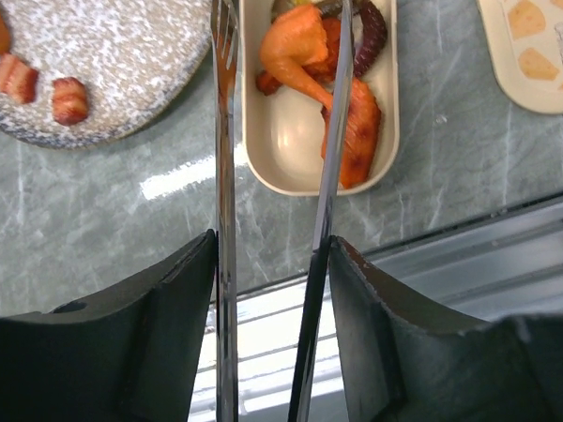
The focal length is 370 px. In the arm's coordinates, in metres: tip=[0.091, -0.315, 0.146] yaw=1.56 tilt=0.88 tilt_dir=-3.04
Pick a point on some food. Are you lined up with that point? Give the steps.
Food: pixel (69, 97)
Going straight down, the gripper lands at: (303, 220)
Offset right in the picture ≈ -0.187 m
Offset up in the picture ≈ 0.095 m
Picture right, in the arm's axes = (cos(yaw), sin(yaw)) = (cos(1.56), sin(1.56)) = (0.011, 1.000)
Picture up, in the arm's axes = (-sin(yaw), cos(yaw)) = (-1.000, 0.011)
Move = offset right · picture right + offset up · picture up = -0.187 · (0.011, 1.000) + 0.095 · (-1.000, 0.011) = (-0.097, -0.186) m
New position = tip + move = (0.091, -0.315) + (-0.097, -0.186) = (-0.006, -0.501) m
Distance to move = √((-0.097)² + (-0.186)²) = 0.210 m
Lined up (within 0.02 m)? 0.210 ≥ 0.02, so no
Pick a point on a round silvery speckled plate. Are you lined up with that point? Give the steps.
Round silvery speckled plate: pixel (129, 33)
Going straight down, the gripper lands at: (303, 220)
Offset right in the picture ≈ -0.147 m
Offset up in the picture ≈ 0.151 m
Picture right, in the arm's axes = (cos(yaw), sin(yaw)) = (cos(1.56), sin(1.56)) = (0.011, 1.000)
Picture up, in the arm's axes = (-sin(yaw), cos(yaw)) = (-1.000, 0.011)
Move = offset right · picture right + offset up · picture up = -0.147 · (0.011, 1.000) + 0.151 · (-1.000, 0.011) = (-0.153, -0.145) m
New position = tip + move = (0.091, -0.315) + (-0.153, -0.145) = (-0.062, -0.460) m
Distance to move = √((-0.153)² + (-0.145)²) = 0.211 m
Lined up (within 0.02 m)? 0.211 ≥ 0.02, so no
